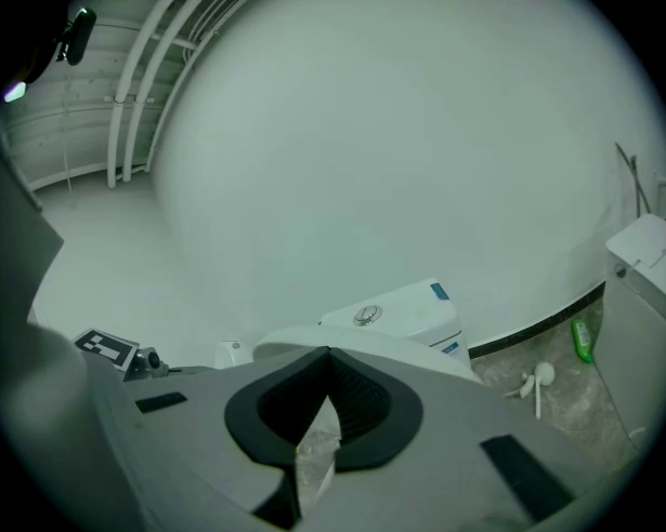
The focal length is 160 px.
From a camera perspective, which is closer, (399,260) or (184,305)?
(399,260)

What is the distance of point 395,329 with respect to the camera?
26.5cm

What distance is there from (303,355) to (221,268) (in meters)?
1.150

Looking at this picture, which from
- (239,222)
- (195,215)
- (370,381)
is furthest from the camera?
(195,215)

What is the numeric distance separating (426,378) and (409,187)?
22.51 inches

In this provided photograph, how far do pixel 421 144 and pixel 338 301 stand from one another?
703 mm

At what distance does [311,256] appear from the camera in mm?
713

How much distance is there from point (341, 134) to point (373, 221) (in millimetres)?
332

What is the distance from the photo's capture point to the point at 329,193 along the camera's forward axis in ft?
1.914

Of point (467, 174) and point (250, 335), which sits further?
point (250, 335)

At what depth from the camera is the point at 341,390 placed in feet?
0.283

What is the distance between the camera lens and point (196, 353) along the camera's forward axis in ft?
3.781

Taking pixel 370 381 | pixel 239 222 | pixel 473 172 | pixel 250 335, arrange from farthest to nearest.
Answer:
pixel 250 335
pixel 239 222
pixel 473 172
pixel 370 381

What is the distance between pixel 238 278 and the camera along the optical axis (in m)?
0.946

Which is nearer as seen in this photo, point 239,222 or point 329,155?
point 329,155

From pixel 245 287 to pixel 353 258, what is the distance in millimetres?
722

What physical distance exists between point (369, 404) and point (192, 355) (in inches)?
73.31

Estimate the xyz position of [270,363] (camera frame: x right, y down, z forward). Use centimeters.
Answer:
(-3.5, 5.5, 8.0)

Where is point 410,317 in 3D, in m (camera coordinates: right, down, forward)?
(0.140, 0.092, 0.270)

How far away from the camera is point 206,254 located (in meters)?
0.997

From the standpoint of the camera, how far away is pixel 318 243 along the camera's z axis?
2.223 feet

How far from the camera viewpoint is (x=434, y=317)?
23.9 cm

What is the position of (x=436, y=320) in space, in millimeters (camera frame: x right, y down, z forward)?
(168, 88, 231)
